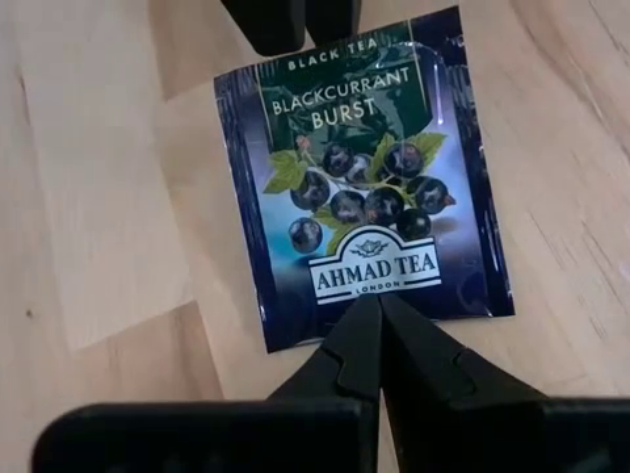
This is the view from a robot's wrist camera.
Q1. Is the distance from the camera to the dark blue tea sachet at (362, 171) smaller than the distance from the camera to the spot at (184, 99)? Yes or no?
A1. Yes.

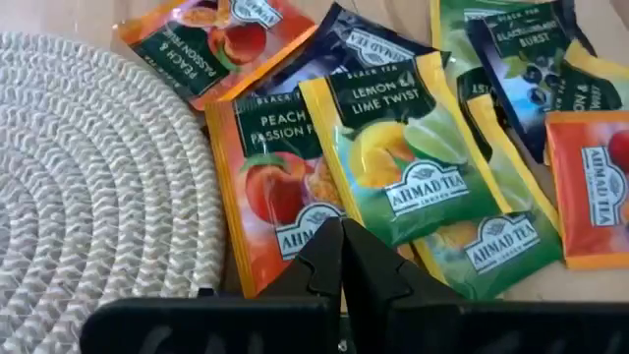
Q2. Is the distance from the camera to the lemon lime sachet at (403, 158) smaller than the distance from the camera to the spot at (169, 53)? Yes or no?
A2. Yes.

